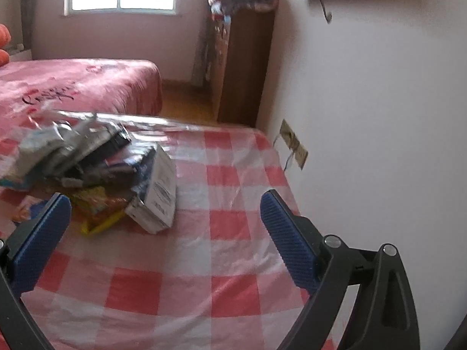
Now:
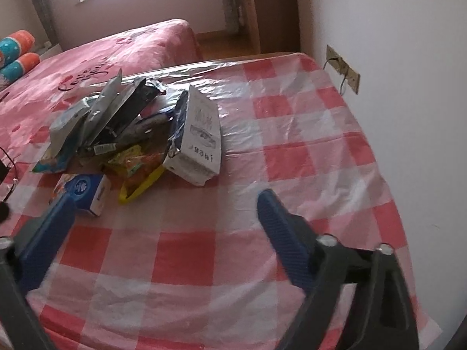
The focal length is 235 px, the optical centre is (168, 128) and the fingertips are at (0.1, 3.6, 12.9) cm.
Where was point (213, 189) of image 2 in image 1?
[163, 238]
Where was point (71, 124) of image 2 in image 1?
[43, 151]
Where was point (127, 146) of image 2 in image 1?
[92, 186]
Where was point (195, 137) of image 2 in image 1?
[156, 193]
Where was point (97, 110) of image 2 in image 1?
[70, 145]
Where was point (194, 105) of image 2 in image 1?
[158, 165]
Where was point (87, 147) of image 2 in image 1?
[56, 177]
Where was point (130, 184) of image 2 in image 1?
[92, 220]
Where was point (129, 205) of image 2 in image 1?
[88, 238]
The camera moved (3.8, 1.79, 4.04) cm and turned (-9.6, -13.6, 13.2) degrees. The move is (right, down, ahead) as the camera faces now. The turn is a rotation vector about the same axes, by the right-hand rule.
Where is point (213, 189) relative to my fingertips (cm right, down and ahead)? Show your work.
In image 1: (163, 238)
Lens distortion: small
With the camera's turn undone = (163, 238) rotated by (9.6, 13.6, -13.2) degrees = (238, 188)
Shift in x = 238 - 213 = 25 px
Pixels from centre = 238 - 168 = 70 px
Depth = (focal length * move right - pixels from centre * move ahead) / shift = (235 * 3.8 - 70 * 4.04) / 25 = (893 - 282.8) / 25 = 610.2 / 25 = 24.4 cm
Right of the camera ~ 4.9 cm
Down from the camera ~ 6.5 cm
From the fingertips = (right, down, depth) - fingertips = (4.9, 6.5, 24.4) - (0.1, 3.6, 12.9) = (4.8, 2.9, 11.5) cm
Between the fingers? no
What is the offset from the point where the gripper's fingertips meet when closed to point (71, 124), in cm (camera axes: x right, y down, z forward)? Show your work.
In image 1: (43, 151)
Lens distortion: too large to triangulate
Estimated depth ~ 33.1 cm
Right of the camera ~ -14.6 cm
Down from the camera ~ -0.6 cm
From the fingertips = (right, down, depth) - fingertips = (-14.6, -0.6, 33.1) - (0.1, 3.6, 12.9) = (-14.7, -4.2, 20.2) cm
Between the fingers? no
